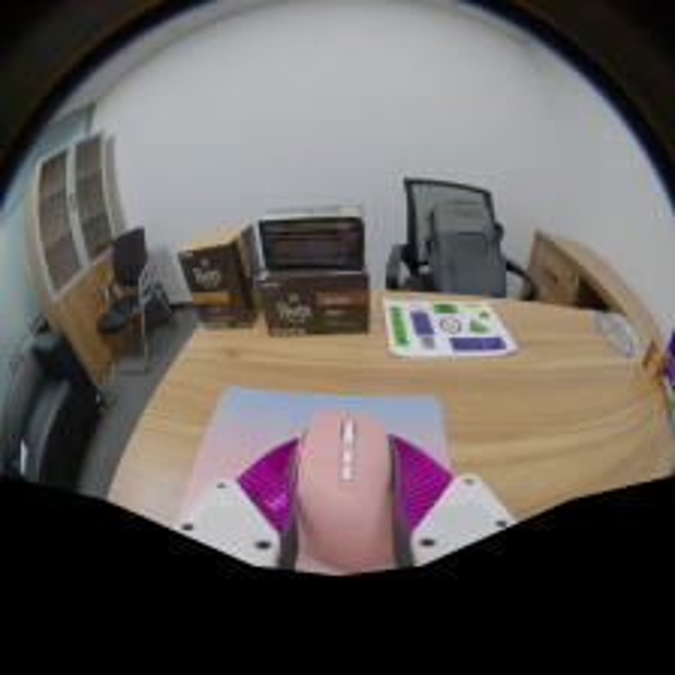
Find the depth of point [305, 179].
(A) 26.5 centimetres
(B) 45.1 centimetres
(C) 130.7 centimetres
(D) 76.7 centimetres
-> C
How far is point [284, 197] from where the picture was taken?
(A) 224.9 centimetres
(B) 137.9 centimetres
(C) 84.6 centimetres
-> B
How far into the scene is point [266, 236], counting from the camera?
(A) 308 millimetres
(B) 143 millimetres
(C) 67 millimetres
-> A
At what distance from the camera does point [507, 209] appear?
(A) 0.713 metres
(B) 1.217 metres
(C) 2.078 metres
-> B
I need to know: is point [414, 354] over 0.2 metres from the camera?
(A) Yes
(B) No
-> A
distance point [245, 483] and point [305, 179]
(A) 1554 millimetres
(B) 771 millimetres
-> A
